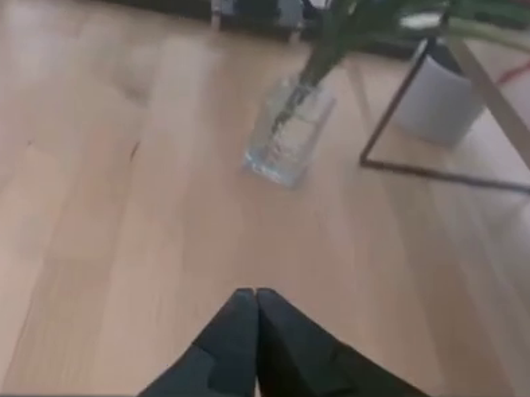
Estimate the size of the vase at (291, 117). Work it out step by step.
Actual size ~ 8.6 cm
Endpoints: (267, 178), (305, 85)
Size in pixels = sqrt((305 - 267)**2 + (178 - 85)**2) = 100 px
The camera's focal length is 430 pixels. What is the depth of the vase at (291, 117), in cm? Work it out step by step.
Depth = focal length * actual size / size in pixels = 430 * 8.6 / 100 = 37.0 cm
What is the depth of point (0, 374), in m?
0.243
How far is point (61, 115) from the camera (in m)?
0.394
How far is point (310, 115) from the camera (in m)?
0.354
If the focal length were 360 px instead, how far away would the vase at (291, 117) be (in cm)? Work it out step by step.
Depth = focal length * actual size / size in pixels = 360 * 8.6 / 100 = 31.0 cm
